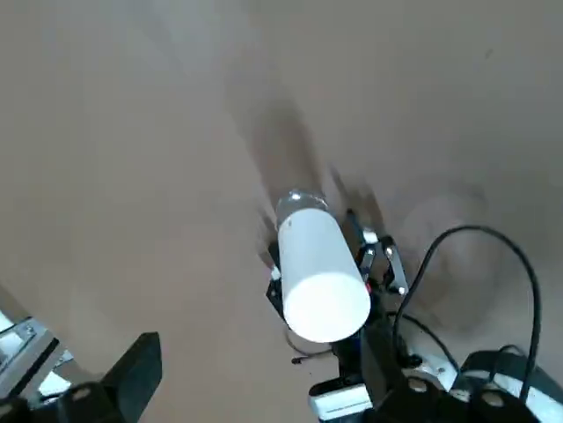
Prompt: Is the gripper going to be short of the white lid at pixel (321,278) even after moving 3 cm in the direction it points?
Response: Yes.

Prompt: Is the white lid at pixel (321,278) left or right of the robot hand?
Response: Right.

